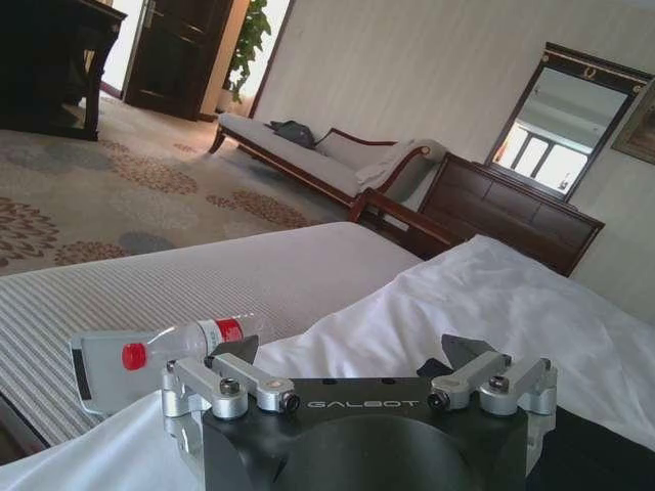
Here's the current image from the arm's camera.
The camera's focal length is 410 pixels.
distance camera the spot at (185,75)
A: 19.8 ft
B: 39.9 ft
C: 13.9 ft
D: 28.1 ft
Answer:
C: 13.9 ft
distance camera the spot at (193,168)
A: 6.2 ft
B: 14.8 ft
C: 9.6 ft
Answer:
C: 9.6 ft
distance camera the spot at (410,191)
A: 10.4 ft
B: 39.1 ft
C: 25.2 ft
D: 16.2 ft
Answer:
A: 10.4 ft
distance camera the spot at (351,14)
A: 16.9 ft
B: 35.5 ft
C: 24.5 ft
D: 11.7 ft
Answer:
D: 11.7 ft
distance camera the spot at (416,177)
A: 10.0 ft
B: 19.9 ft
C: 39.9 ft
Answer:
A: 10.0 ft
